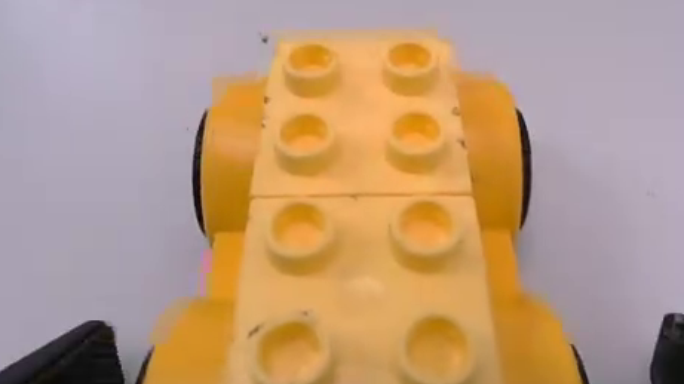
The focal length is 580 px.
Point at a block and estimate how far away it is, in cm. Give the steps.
Location: (359, 381)
Edges: (232, 341), (494, 341)
Size in the image = 494 - 232 = 262 px
Actual size ≈ 3.2 cm
Distance from the camera = focal length · actual size / size in the image = 580 · 3.2 / 262 = 7.1 cm
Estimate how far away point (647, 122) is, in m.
0.14
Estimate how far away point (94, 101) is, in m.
0.15
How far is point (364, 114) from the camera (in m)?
0.09
